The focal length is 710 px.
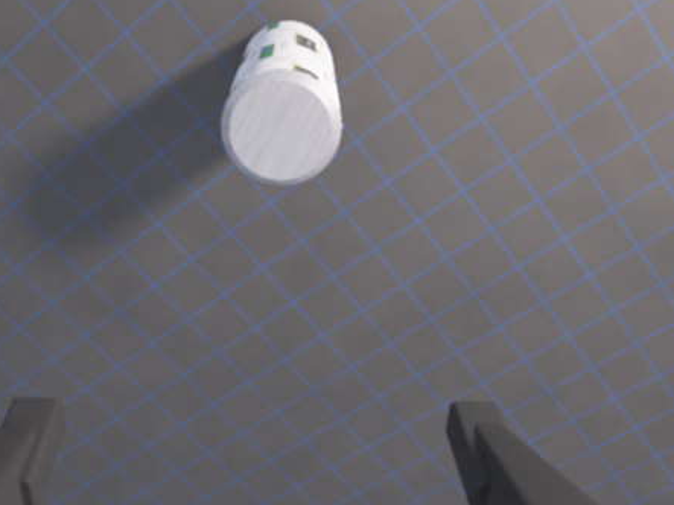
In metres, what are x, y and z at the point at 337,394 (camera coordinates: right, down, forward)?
(-0.002, 0.107, 0.541)

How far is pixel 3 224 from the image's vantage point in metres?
0.47

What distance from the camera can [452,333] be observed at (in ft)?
1.71

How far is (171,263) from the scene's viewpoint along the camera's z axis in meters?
0.48

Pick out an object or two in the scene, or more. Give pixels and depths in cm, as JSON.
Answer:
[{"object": "can", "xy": [283, 107], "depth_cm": 30.3}]

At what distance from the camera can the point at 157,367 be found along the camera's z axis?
0.52 metres

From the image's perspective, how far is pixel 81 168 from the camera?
450mm

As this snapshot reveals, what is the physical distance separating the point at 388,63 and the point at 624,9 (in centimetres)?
13.6

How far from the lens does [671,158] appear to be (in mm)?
466

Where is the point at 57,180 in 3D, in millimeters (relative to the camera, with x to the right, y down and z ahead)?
(-185, -47, 453)

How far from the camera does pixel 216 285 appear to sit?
494 millimetres

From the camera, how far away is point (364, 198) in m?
0.47
